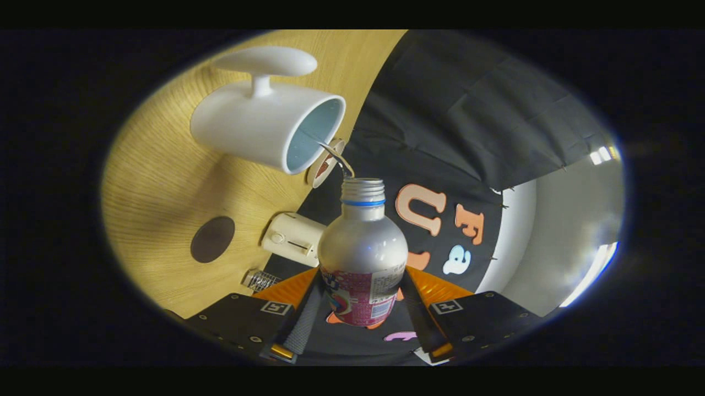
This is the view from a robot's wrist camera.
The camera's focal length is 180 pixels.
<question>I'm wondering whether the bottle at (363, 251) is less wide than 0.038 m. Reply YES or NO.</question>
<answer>NO</answer>
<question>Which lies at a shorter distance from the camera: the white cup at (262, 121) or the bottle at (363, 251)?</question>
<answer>white cup</answer>
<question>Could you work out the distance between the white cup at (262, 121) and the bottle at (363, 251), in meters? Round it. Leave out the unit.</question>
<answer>0.10</answer>
